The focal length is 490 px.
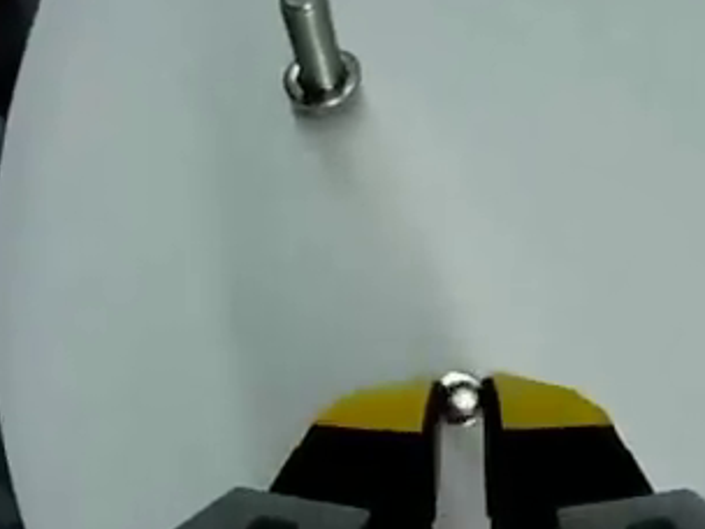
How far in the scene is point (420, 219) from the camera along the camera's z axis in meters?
0.200

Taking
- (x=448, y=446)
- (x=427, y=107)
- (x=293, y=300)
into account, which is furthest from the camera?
(x=427, y=107)

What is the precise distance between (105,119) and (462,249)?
0.209 metres

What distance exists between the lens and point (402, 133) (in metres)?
0.216

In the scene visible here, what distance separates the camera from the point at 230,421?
18.6 centimetres

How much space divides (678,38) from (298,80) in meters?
0.213

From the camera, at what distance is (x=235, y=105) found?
0.776 feet

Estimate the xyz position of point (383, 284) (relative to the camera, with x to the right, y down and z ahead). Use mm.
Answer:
(12, 8, 194)

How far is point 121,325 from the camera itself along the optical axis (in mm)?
206

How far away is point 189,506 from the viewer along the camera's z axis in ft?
0.578

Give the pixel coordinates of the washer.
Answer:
(458, 397)

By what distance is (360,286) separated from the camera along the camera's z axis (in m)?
0.195

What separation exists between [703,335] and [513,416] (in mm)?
131

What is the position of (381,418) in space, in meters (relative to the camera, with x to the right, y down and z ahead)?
(0.005, 0.031, 0.094)

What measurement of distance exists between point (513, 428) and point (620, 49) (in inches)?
8.70

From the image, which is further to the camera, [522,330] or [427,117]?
[427,117]

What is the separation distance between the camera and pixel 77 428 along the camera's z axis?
19.3 centimetres

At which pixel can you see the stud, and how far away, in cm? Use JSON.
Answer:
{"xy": [314, 47], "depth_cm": 18.6}

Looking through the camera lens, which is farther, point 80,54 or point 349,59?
point 80,54
